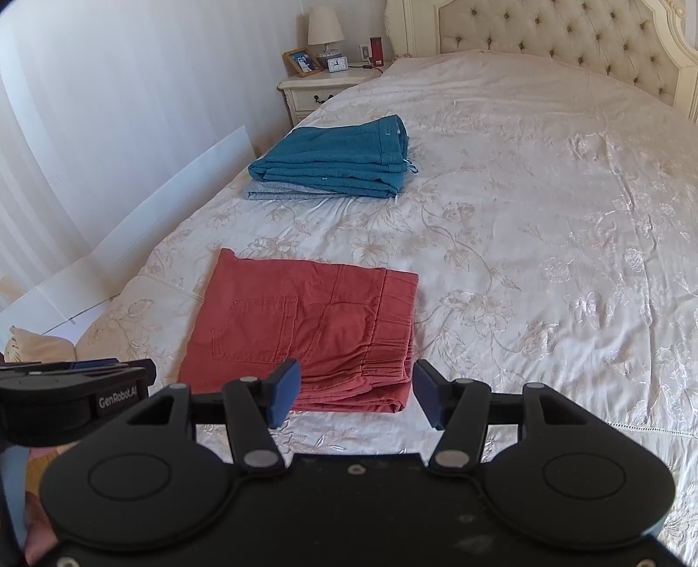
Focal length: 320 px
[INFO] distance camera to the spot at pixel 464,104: 89.1 cm
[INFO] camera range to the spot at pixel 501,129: 75.2 cm
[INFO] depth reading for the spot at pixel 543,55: 113.8 cm
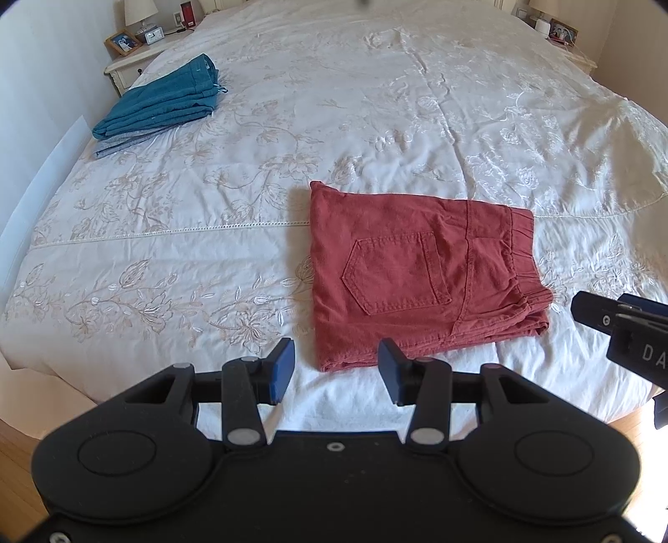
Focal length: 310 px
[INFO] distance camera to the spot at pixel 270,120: 54.0 cm
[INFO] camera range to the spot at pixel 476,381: 9.0 cm
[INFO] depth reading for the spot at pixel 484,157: 49.0 cm
